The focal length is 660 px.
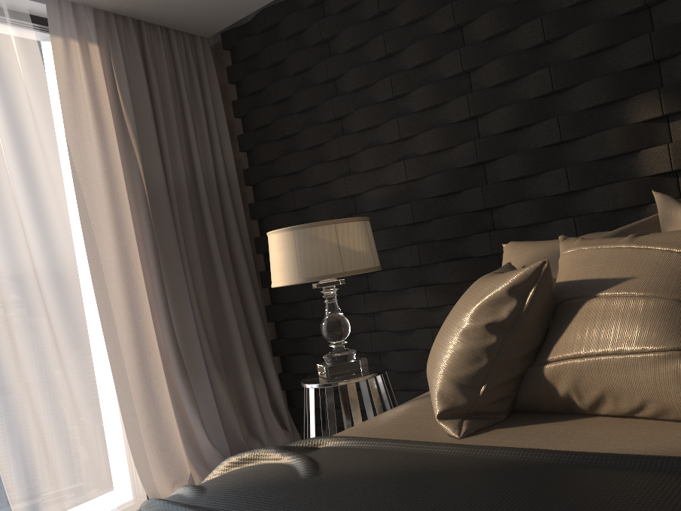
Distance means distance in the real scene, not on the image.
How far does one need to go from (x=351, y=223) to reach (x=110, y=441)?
5.20 ft

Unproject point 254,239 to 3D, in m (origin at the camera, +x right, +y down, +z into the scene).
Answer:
(-0.49, -0.09, 3.92)

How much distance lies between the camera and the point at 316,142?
3472mm

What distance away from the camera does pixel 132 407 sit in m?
3.31

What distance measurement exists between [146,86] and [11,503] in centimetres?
203

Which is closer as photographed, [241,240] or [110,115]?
[110,115]

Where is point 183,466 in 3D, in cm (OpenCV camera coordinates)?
(-76, 103, 336)

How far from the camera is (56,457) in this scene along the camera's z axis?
304cm

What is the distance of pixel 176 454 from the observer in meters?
3.35

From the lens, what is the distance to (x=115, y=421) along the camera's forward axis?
3265 millimetres

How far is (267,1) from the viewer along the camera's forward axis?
3591 millimetres

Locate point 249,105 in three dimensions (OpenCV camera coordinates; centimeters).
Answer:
(-51, -85, 386)

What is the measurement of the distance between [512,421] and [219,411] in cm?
232

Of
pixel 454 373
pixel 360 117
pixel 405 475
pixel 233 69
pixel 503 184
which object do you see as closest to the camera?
pixel 405 475

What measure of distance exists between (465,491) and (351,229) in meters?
1.62

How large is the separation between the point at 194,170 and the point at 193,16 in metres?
0.82

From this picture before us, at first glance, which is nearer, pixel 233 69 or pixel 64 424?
pixel 64 424

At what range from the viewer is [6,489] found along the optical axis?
2.88 metres

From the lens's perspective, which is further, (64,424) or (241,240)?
(241,240)

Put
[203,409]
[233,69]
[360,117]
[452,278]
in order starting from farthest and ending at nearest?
1. [233,69]
2. [203,409]
3. [360,117]
4. [452,278]

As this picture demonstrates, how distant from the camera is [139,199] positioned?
3422mm

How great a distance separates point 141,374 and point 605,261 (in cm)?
247

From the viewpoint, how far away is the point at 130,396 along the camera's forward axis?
10.9 feet
